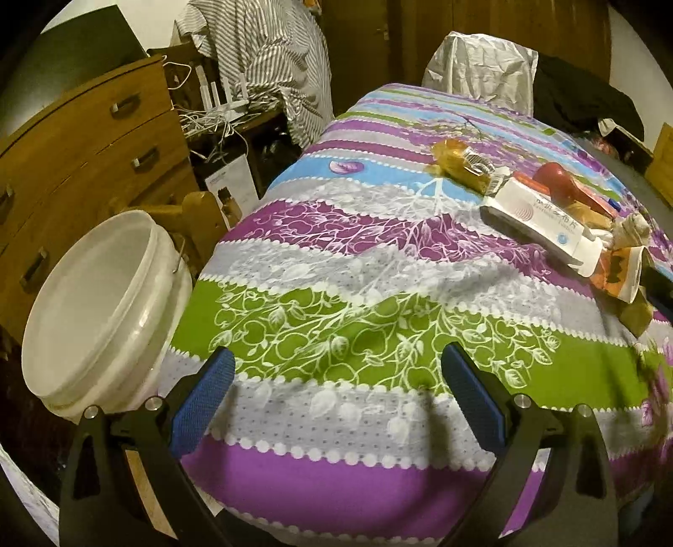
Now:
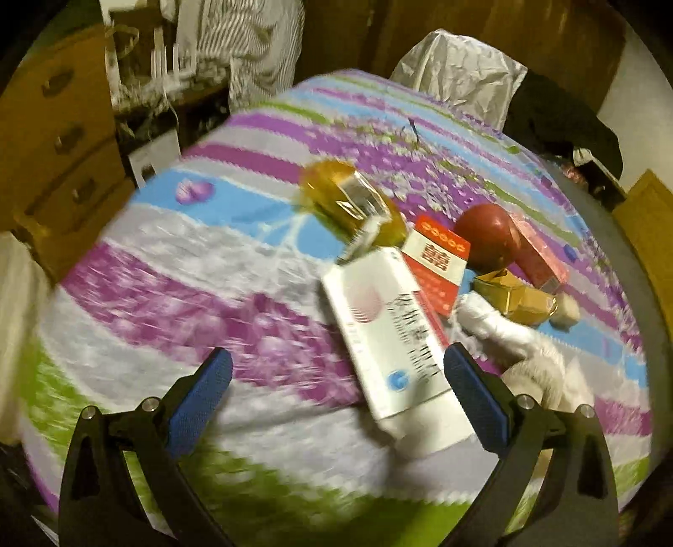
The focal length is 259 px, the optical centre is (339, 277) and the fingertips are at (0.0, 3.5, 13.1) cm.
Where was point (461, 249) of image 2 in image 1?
[544, 190]
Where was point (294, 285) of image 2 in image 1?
[462, 212]
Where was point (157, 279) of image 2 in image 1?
[349, 217]
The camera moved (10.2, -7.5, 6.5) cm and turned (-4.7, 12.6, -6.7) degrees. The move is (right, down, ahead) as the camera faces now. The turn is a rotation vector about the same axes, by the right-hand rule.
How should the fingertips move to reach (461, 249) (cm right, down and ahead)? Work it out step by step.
Match in image 1: (544, 190)
Lens distortion: too large to triangulate
Estimated depth ≈ 20.8 cm
Right of the camera ≈ 10.7 cm
Down from the camera ≈ -2.5 cm
Offset = (right, down, depth) - fingertips = (10.7, -2.5, 20.8) - (0.0, 3.5, 13.1) = (10.7, -6.0, 7.7) cm
Would closing now pinch that exact spot? no
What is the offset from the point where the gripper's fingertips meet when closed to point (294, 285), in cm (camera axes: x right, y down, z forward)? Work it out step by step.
Match in image 1: (462, 212)
Lens distortion: too large to triangulate
Estimated depth ≈ 17.4 cm
Right of the camera = (x - centre x) * depth / focal length = (294 - 339) * 17.4 / 259 = -3.0 cm
Down from the camera = (y - centre y) * depth / focal length = (285 - 277) * 17.4 / 259 = 0.5 cm
Offset = (right, down, depth) - fingertips = (-3.0, 0.5, 17.4) - (0.0, 3.5, 13.1) = (-3.0, -3.0, 4.3) cm
Would closing now pinch that exact spot? no
